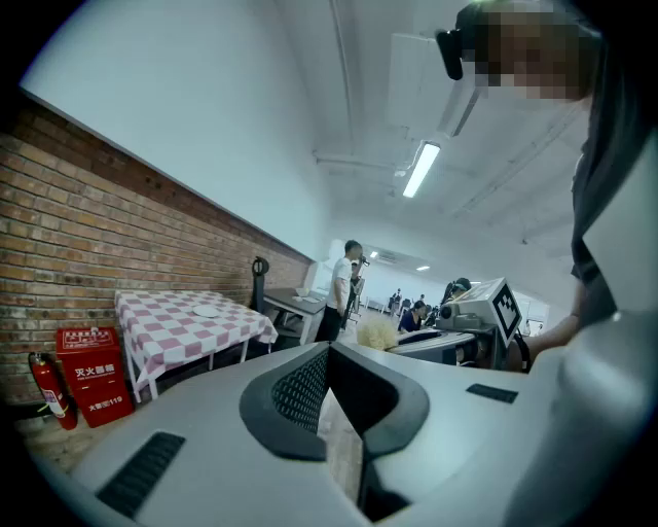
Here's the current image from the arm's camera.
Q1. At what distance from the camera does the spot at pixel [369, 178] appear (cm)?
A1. 261.8 cm.

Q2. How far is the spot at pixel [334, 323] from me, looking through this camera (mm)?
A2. 1905 mm.

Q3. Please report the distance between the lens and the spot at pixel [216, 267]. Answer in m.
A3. 1.180 m.

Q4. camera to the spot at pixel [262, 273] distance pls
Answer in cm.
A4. 126.4 cm.

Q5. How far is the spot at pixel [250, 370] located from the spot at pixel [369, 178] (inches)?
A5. 124.2 in.

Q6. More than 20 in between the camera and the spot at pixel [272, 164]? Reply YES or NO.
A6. YES.

